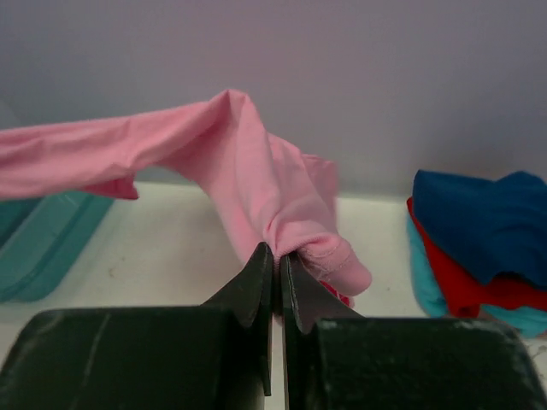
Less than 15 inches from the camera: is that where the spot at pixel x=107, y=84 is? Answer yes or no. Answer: No
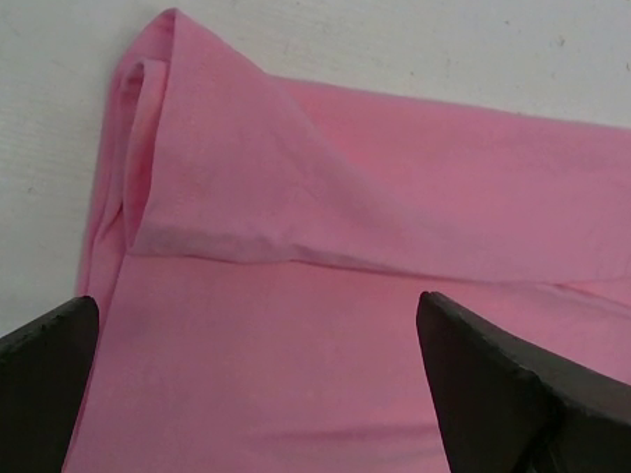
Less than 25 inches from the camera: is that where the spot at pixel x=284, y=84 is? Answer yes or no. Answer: Yes
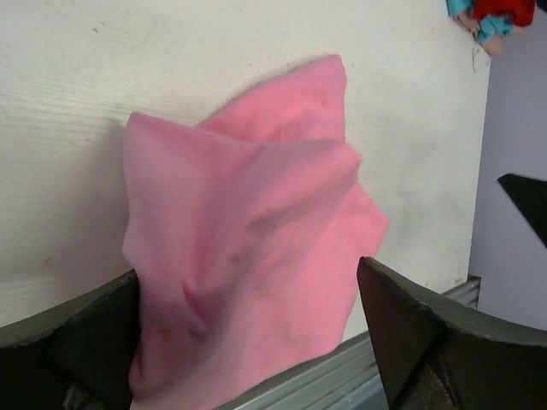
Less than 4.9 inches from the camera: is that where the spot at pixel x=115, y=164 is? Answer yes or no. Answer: No
